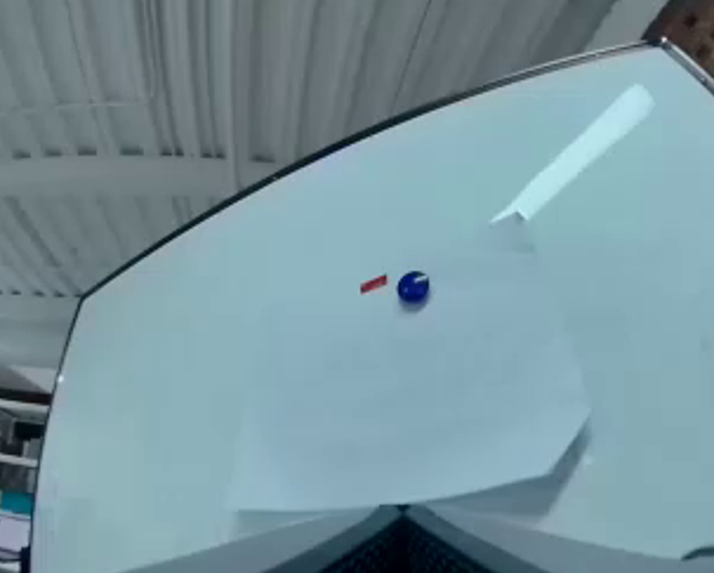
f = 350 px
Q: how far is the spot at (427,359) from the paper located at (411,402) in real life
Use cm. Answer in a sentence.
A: The vector from the paper located at (411,402) to the spot at (427,359) has a length of 4.0 cm.
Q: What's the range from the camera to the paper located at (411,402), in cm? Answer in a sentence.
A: The paper located at (411,402) has a depth from the camera of 28.2 cm.
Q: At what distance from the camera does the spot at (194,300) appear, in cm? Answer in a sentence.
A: The depth of the spot at (194,300) is 54.6 cm.
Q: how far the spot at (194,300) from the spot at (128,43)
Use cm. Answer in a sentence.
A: The Euclidean distance from the spot at (194,300) to the spot at (128,43) measures 211.4 cm.
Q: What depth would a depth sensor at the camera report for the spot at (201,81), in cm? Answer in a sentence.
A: Along the camera's viewing axis, the spot at (201,81) is 199.1 cm out.
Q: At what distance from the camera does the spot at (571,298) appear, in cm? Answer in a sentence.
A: The spot at (571,298) is at a depth of 25.8 cm.
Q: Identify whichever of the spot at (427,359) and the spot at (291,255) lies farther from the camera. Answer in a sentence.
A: Of the spot at (427,359) and the spot at (291,255), the more distant from the viewpoint is the spot at (291,255).
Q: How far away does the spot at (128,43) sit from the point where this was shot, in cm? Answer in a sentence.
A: From where the picture was taken, the spot at (128,43) is about 170.4 cm away.
